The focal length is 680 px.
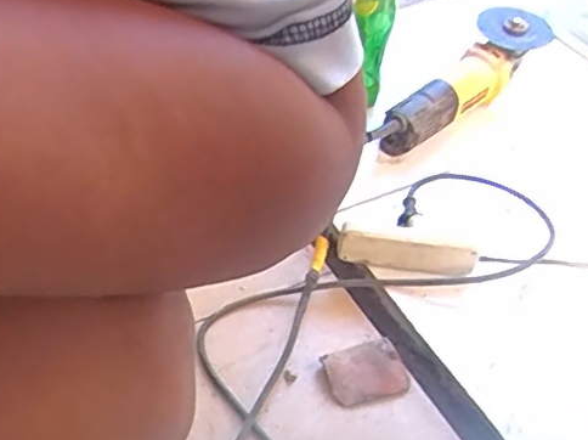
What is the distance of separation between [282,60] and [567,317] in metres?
0.622

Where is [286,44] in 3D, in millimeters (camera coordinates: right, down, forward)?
(-3, -49, 203)

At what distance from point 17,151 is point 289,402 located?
0.547 m

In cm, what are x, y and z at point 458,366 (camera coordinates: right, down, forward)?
(15.8, 14.3, 65.4)

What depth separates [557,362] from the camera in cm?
67.8

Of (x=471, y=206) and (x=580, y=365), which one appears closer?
(x=580, y=365)

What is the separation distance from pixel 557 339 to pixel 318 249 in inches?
10.36

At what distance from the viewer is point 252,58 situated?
0.628 feet

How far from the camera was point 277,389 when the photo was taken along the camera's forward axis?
65.3cm

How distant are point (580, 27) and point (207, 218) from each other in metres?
1.090

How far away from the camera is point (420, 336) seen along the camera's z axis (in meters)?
0.690

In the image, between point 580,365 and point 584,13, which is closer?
point 580,365

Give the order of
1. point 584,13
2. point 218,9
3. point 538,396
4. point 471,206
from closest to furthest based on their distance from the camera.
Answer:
point 218,9, point 538,396, point 471,206, point 584,13

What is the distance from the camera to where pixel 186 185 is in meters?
0.170

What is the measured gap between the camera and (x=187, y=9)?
0.186 metres

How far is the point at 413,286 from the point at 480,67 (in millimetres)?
355

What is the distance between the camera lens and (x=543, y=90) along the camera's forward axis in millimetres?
1171

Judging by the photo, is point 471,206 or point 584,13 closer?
point 471,206

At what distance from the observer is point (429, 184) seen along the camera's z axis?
2.735 ft

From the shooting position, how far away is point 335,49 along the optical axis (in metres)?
0.215

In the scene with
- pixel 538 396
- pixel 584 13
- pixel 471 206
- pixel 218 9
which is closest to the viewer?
pixel 218 9

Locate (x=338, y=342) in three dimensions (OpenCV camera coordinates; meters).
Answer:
(0.045, 0.128, 0.697)

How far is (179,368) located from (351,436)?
1.399ft
